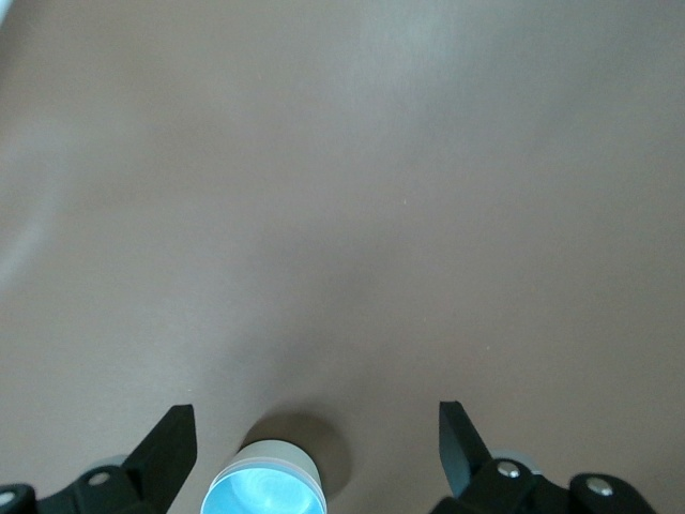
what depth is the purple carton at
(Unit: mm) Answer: There isn't a purple carton in this view.
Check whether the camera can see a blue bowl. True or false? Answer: True.
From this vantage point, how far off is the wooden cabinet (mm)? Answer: No wooden cabinet in view, so I can't say.
